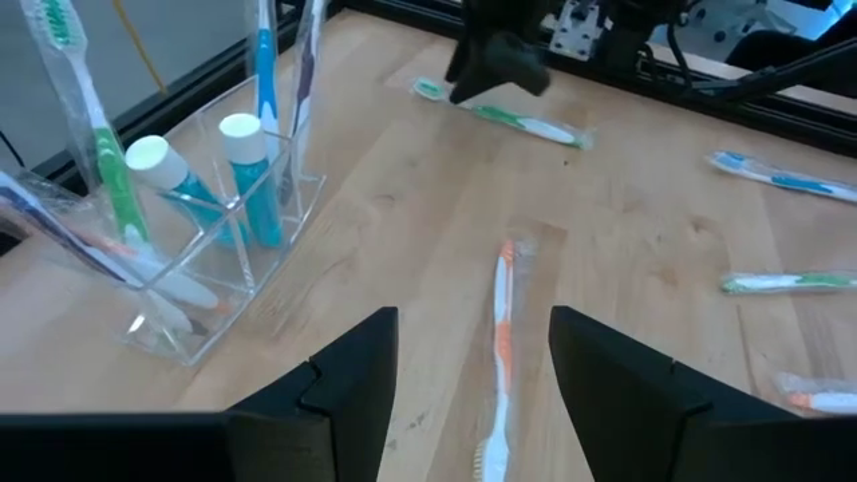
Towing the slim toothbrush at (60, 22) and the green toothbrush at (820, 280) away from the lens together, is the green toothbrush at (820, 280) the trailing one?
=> No
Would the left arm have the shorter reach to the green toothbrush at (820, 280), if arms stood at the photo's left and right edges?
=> No
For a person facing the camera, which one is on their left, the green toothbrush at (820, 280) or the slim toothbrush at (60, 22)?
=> The green toothbrush
